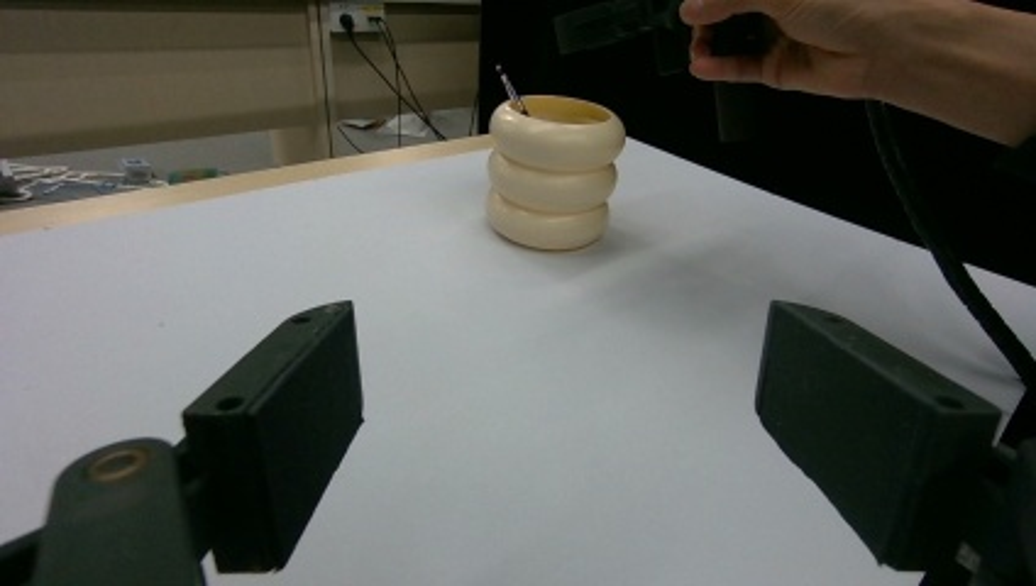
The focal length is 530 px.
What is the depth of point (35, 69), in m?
1.16
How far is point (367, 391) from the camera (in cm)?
27.7
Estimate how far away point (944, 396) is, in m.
0.07
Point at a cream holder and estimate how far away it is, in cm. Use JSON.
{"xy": [558, 145], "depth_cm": 36.5}
